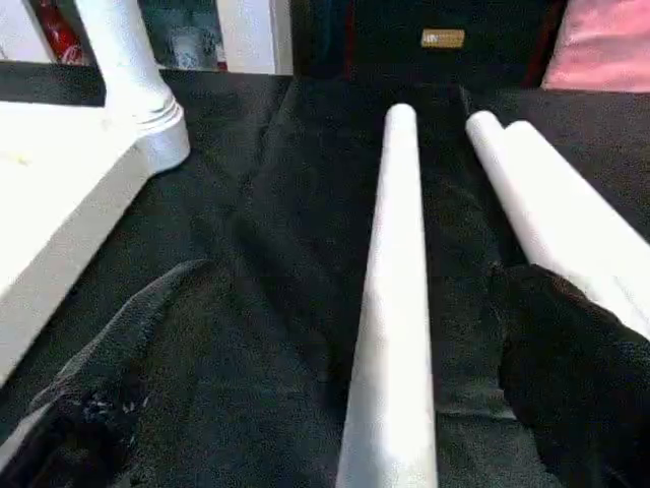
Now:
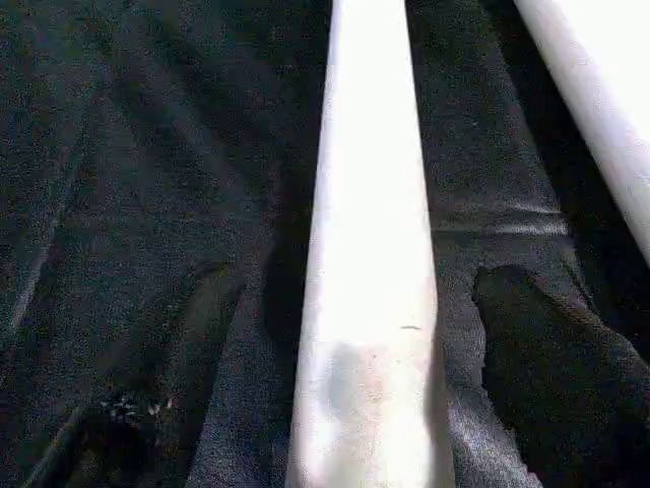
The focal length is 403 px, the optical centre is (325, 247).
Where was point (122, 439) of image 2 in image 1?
on the gripper
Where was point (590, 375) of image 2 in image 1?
on the gripper
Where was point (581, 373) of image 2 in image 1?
on the gripper
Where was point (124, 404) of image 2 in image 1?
on the gripper
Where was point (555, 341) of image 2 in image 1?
on the gripper
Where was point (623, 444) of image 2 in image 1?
on the gripper
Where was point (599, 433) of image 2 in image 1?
on the gripper
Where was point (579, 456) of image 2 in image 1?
on the gripper
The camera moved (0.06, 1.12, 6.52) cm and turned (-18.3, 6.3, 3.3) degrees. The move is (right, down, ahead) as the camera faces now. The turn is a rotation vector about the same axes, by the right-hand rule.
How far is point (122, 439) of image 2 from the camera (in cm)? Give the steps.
In image 1: it moves with the camera, so can't triangulate
Depth by eye ≈ 6.2 cm
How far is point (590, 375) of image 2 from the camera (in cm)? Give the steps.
In image 1: it moves with the camera, so can't triangulate
Depth by eye ≈ 6.2 cm
